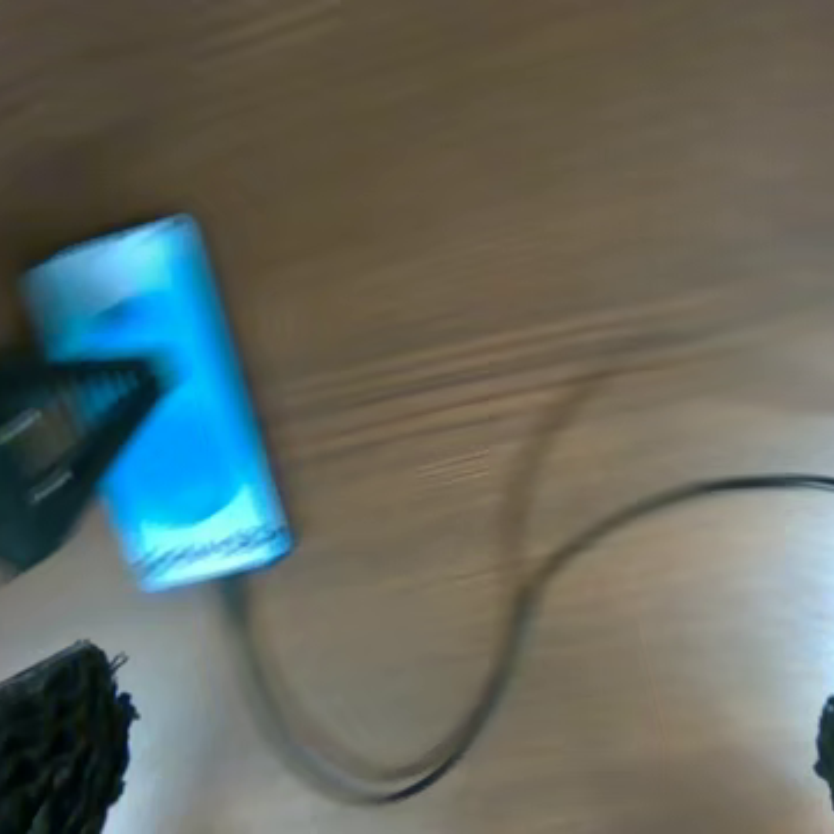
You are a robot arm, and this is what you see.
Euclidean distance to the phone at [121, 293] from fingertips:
294 mm.
